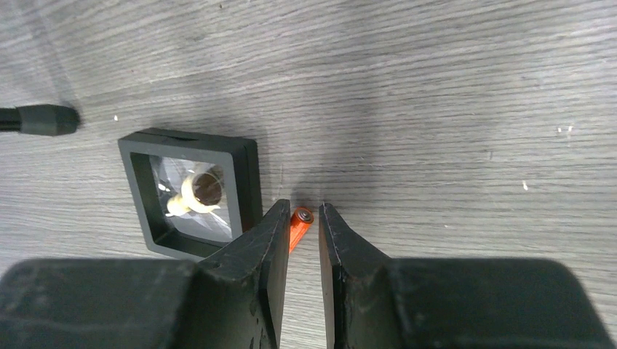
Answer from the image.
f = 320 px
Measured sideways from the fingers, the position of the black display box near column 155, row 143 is 0.071 meters left.
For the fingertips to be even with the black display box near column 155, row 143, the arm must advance 0.024 meters.
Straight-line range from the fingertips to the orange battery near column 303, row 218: 0.006 meters.
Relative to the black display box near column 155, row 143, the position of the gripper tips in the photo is lower.
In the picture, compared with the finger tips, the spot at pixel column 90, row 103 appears higher.
